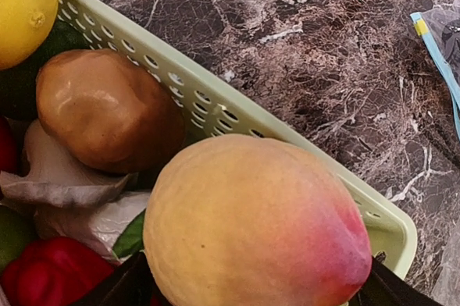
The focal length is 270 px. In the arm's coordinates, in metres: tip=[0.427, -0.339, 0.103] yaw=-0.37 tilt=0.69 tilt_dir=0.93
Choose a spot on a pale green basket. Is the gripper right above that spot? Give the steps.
Pale green basket: pixel (215, 108)
Going straight down, the gripper lands at: (249, 267)
Offset right in the image ≈ -0.010 m
Offset up in the image ≈ 0.066 m
Image right, in the arm's axes = (cos(yaw), sin(yaw)) = (cos(-0.37), sin(-0.37)) = (0.932, -0.362)
Image up, in the arm's axes = (-sin(yaw), cos(yaw)) = (0.362, 0.932)
Move = offset right × image right + offset up × image up = -0.010 × (0.932, -0.362) + 0.066 × (0.362, 0.932) = (0.015, 0.065) m
Goal = tip + move = (0.427, -0.339) + (0.015, 0.065) = (0.442, -0.274) m
Length of the move = √(0.015² + 0.065²) = 0.067 m
Lined up (within 0.02 m)? 0.067 ≥ 0.02, so no
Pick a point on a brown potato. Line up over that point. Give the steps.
Brown potato: pixel (101, 104)
Going straight down, the gripper lands at: (249, 267)
Offset right in the image ≈ -0.057 m
Offset up in the image ≈ 0.062 m
Image right, in the arm's axes = (cos(yaw), sin(yaw)) = (cos(-0.37), sin(-0.37)) = (0.932, -0.362)
Image up, in the arm's axes = (-sin(yaw), cos(yaw)) = (0.362, 0.932)
Move = offset right × image right + offset up × image up = -0.057 × (0.932, -0.362) + 0.062 × (0.362, 0.932) = (-0.031, 0.078) m
Goal = tip + move = (0.427, -0.339) + (-0.031, 0.078) = (0.396, -0.261) m
Length of the move = √((-0.031)² + 0.078²) = 0.084 m
Lined up before moving (within 0.02 m)? 0.084 ≥ 0.02, so no
